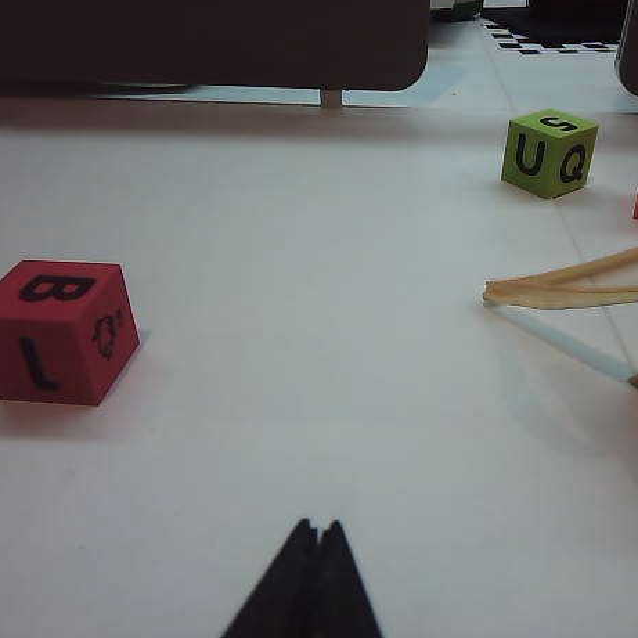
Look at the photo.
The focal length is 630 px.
The breadth of the green block @ (550,143) is about 0.069 m.
